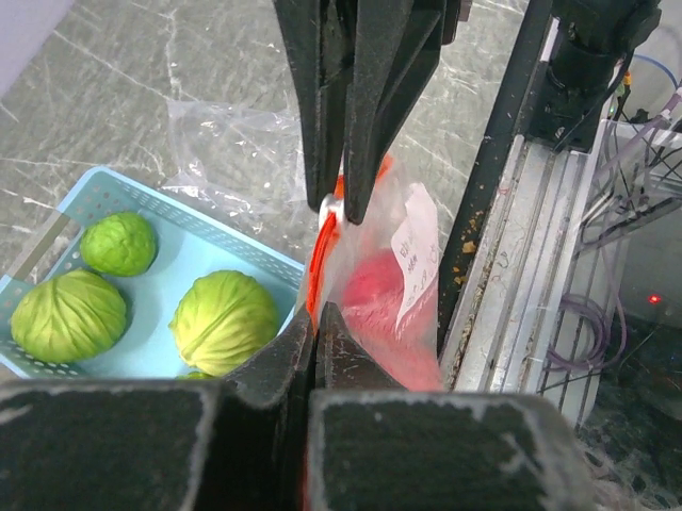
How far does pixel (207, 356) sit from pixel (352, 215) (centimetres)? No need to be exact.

26 centimetres

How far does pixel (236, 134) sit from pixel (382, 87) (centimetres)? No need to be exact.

45 centimetres

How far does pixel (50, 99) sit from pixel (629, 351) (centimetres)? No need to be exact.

110 centimetres

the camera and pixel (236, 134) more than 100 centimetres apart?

no

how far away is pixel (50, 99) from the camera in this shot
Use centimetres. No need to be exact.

62 centimetres

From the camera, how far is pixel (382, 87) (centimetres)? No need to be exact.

13 centimetres

